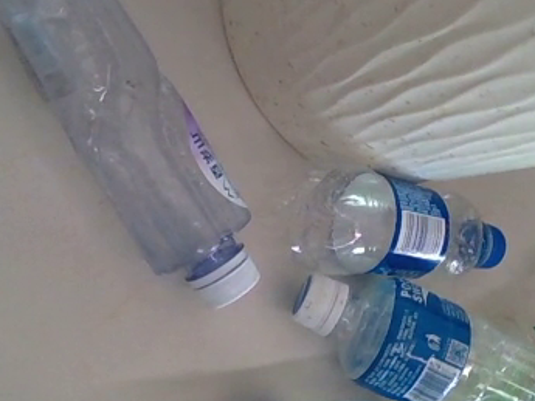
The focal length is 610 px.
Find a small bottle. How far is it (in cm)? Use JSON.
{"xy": [363, 220], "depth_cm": 31.8}
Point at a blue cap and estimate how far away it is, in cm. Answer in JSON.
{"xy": [493, 242], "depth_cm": 38.7}
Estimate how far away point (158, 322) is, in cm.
31.1
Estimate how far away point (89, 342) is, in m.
0.293
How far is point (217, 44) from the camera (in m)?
0.354
